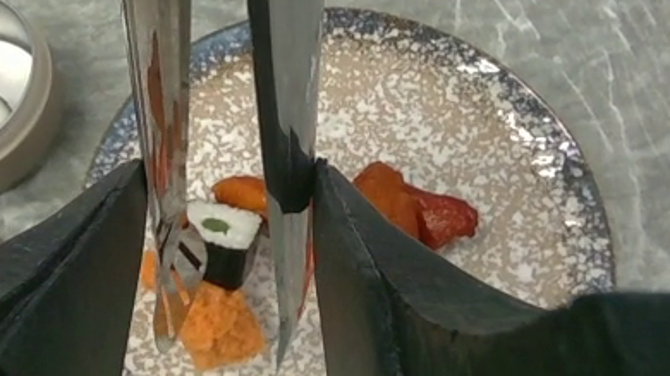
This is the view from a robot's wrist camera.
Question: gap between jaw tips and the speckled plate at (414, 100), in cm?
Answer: 26.4 cm.

